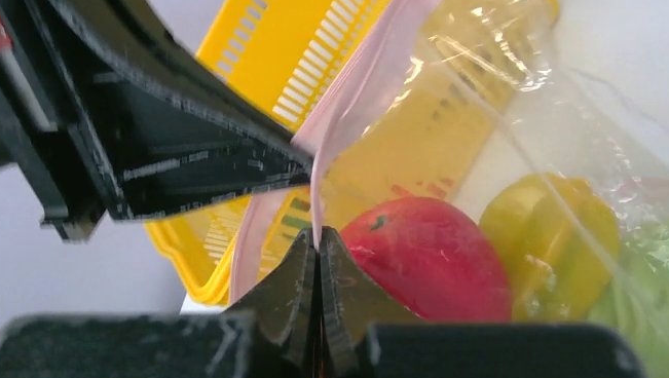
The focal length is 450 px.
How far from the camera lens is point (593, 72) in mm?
443

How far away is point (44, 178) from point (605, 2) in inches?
20.58

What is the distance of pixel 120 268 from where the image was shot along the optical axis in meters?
0.815

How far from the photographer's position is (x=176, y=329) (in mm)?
33

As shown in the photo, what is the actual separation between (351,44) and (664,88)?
385mm

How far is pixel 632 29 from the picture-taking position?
43.1cm

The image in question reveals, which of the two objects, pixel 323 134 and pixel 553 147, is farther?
pixel 553 147

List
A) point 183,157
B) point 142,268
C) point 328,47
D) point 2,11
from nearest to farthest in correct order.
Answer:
point 2,11, point 183,157, point 328,47, point 142,268

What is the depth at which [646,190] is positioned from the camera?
36.4 cm

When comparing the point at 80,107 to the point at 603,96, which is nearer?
the point at 80,107

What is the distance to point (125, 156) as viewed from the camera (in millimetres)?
169

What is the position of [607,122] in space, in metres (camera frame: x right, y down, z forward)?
(0.251, -0.062, 0.416)

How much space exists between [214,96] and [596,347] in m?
0.159

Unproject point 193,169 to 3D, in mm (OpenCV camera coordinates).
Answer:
(-60, -8, 183)

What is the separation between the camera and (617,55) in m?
0.433

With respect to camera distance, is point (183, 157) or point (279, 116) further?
point (279, 116)

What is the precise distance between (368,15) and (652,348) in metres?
0.521

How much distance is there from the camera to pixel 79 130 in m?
0.154

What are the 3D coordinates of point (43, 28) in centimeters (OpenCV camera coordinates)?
(-9.1, -5.0, 13.3)

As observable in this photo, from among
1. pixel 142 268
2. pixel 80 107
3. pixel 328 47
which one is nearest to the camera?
pixel 80 107

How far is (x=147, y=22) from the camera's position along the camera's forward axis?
0.161 meters

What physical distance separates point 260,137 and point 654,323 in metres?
0.275

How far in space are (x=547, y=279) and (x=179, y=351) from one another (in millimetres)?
277
